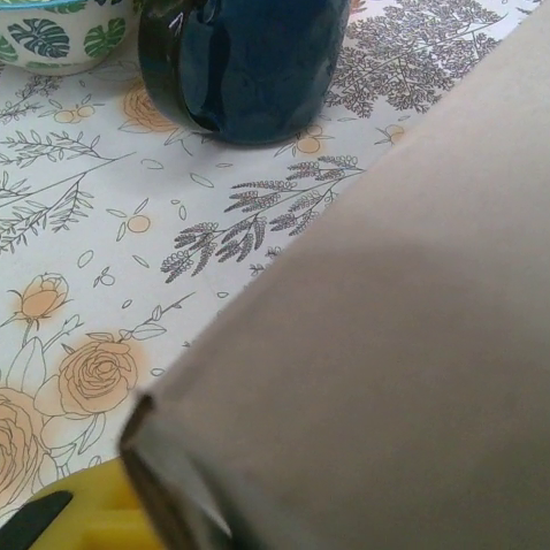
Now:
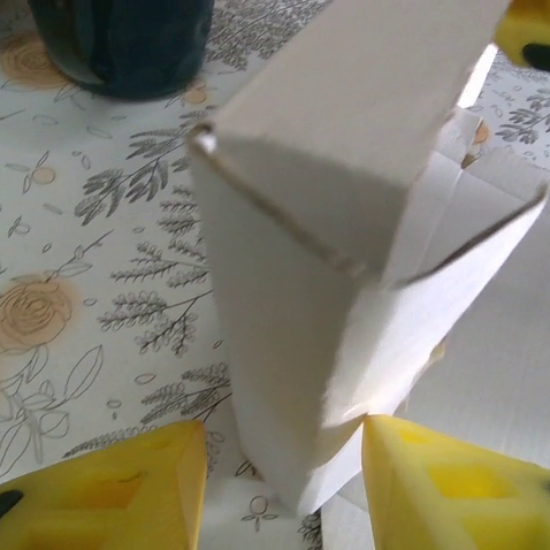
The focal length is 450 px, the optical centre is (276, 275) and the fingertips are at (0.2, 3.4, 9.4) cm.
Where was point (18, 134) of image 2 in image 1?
[124, 177]
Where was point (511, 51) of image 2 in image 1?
out of view
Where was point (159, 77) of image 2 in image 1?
[271, 124]
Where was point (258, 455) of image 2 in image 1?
out of view
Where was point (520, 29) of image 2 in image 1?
out of view
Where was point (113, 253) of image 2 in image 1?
[191, 319]
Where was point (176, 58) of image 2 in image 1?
[291, 106]
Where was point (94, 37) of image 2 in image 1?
[206, 84]
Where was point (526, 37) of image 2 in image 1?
out of view
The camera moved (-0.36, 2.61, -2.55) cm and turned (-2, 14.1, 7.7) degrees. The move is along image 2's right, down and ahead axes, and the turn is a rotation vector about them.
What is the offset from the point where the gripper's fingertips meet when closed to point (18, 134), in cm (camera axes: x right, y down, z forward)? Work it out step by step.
In image 1: (124, 177)
Lens distortion: small
Without the rotation = (124, 177) rotated by (2, -14.1, -7.7) degrees = (-31, 179)
Shift in x = -31 - 18 = -49 px
Pixels from centre = -31 - 276 = -307 px
Depth = (focal length × move right - pixels from centre × move ahead) / shift = (450 × (-0.36) - (-307) × (-2.55)) / (-49) = (-162 - 782.85) / (-49) = -944.85 / (-49) = 19.3 cm
Right of the camera ≈ -11.2 cm
Down from the camera ≈ -6.2 cm
From the fingertips = (right, down, depth) - fingertips = (-11.2, -6.2, 19.3) - (0.2, 3.4, 9.4) = (-11.4, -9.6, 9.9) cm
Between the fingers? no
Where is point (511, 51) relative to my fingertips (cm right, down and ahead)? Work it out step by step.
In image 1: out of view, so can't triangulate
Depth ≈ 10.6 cm
Right of the camera = (x - centre x) × depth / focal length = (511 - 276) × 10.6 / 450 = 5.5 cm
Down from the camera = (y - centre y) × depth / focal length = (51 - 275) × 10.6 / 450 = -5.3 cm
From the fingertips = (right, down, depth) - fingertips = (5.5, -5.3, 10.6) - (0.2, 3.4, 9.4) = (5.3, -8.7, 1.2) cm
Between the fingers? no
